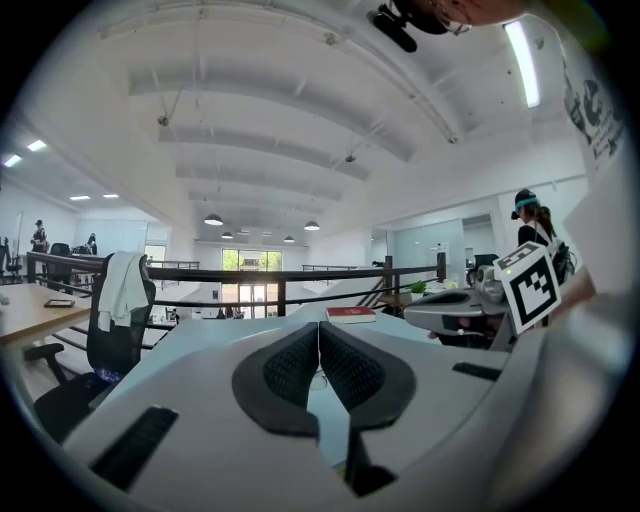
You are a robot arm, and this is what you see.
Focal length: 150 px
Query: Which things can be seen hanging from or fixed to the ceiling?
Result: Dome-shaped lamps, a bright tube light and pipes
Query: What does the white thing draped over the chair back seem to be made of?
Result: Soft fabric
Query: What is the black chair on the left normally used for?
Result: It is normally used for sitting at a desk.
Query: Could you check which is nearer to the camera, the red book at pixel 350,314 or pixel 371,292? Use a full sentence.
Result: Weighing the red book at pixel 350,314 against pixel 371,292 for camera distance, the nearer is the red book at pixel 350,314.
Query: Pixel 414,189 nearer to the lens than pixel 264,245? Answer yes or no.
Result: Yes
